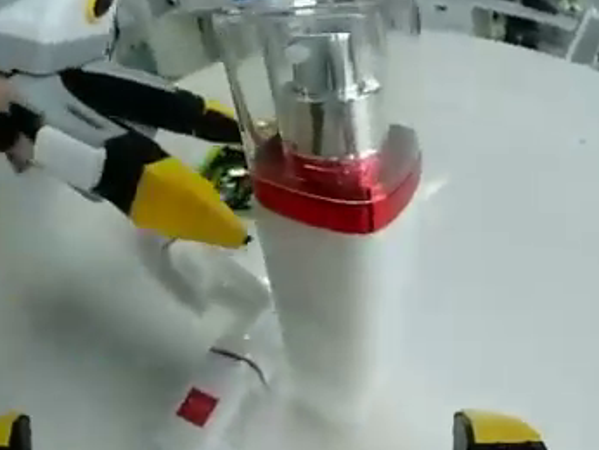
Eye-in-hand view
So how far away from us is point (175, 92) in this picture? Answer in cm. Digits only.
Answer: 20.7
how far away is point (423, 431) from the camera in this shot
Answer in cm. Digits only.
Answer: 14.6
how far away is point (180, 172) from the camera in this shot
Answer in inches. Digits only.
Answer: 4.7
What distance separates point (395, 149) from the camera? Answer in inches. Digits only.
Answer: 3.2
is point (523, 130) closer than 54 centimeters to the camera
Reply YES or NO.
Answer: YES
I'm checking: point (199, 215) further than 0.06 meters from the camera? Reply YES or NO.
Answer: YES
